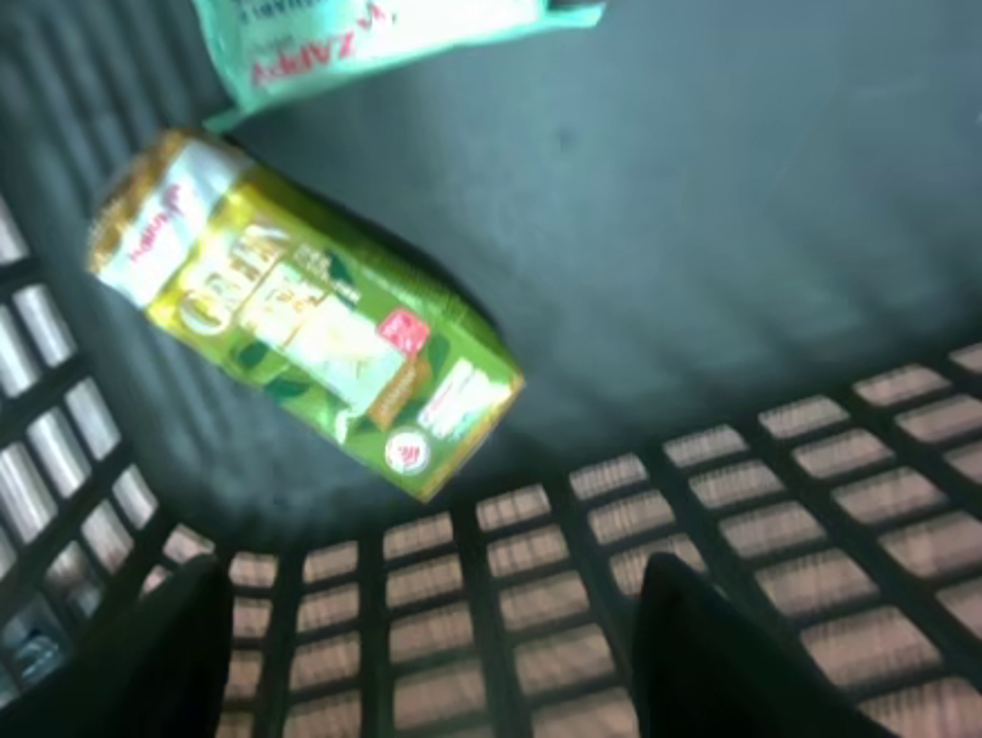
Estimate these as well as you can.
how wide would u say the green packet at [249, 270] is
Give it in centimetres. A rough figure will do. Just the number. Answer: 6
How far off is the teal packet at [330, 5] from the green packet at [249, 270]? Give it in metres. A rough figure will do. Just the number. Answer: 0.08
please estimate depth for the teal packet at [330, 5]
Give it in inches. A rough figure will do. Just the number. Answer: 8
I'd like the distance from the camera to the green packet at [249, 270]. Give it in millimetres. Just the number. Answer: 222
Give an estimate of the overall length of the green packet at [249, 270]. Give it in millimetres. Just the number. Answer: 137
